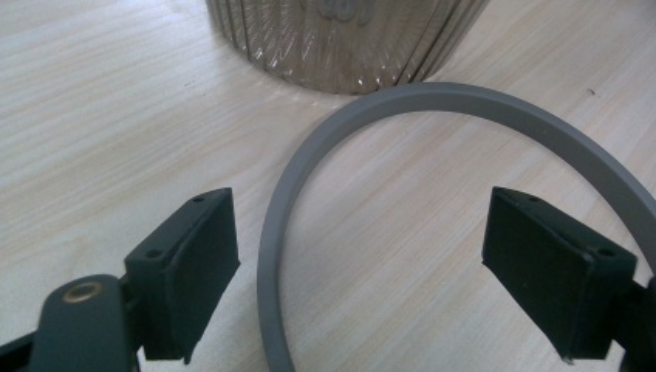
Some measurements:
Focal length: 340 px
Pixel (353, 298) is at a depth of 14.6 centimeters.
Measured in 3D, the distance from pixel (161, 282) to pixel (369, 321) is 10.1 centimeters.
Seen from the camera, pixel (161, 282) lies at a depth of 6.3 centimeters.
From where the picture was taken, pixel (321, 96) is about 19.2 centimeters away.
From where the picture was taken, pixel (20, 225) is about 13.7 centimeters away.
